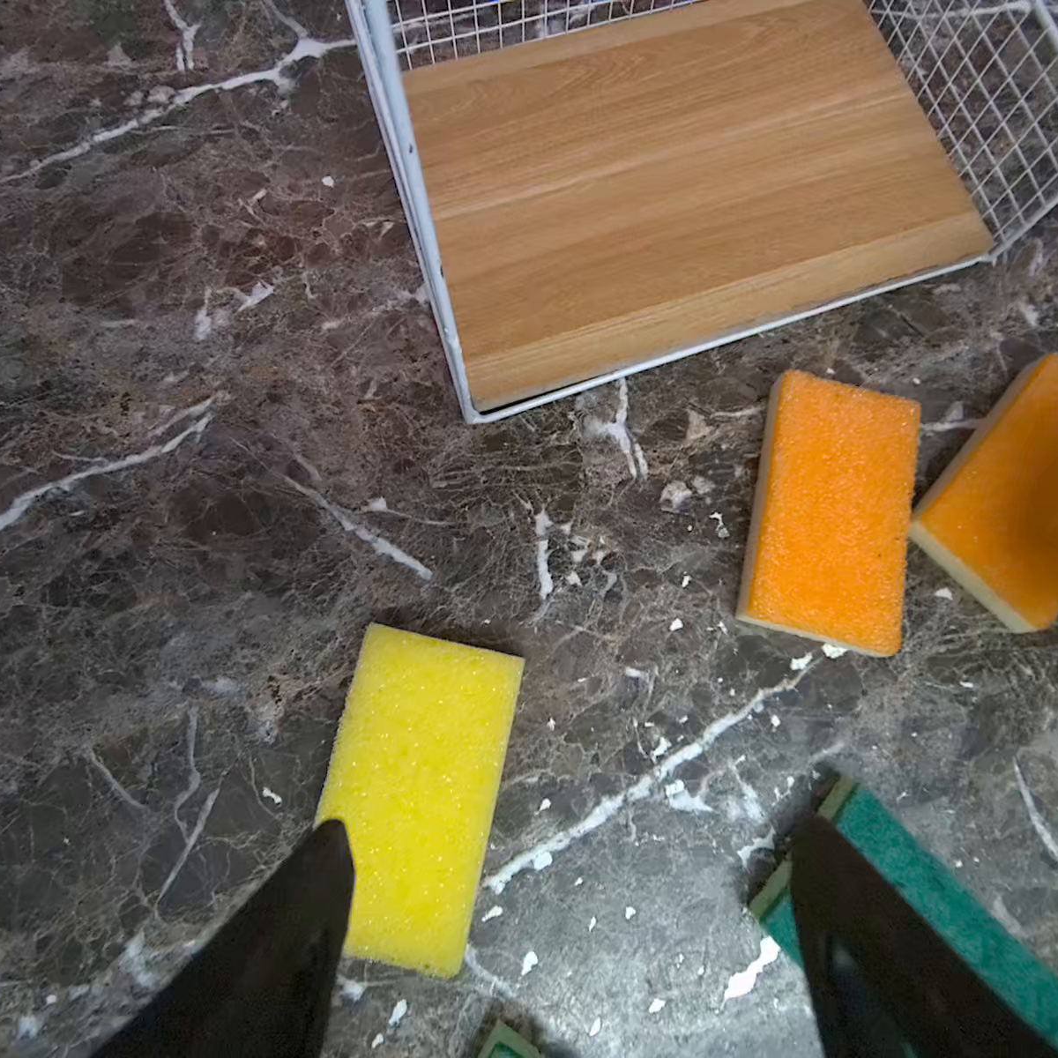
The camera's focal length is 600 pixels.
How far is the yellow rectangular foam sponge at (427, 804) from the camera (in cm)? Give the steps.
Actual span ≈ 6.8 cm
Edges: (326, 783), (491, 818)
Span in the image = √((491 − 326)² + (818 − 783)²) = 169 px
Depth = focal length × actual span / span in the image = 600 × 6.8 / 169 = 24.1 cm
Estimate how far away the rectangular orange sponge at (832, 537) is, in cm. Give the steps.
Actual span ≈ 11.6 cm
Edges: (817, 637), (855, 387)
Span in the image = √((855 − 817)² + (637 − 387)²) = 253 px
Depth = focal length × actual span / span in the image = 600 × 11.6 / 253 = 27.5 cm
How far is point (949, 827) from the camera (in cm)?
26.7
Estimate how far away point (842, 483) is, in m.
0.28
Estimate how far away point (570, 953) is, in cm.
24.9
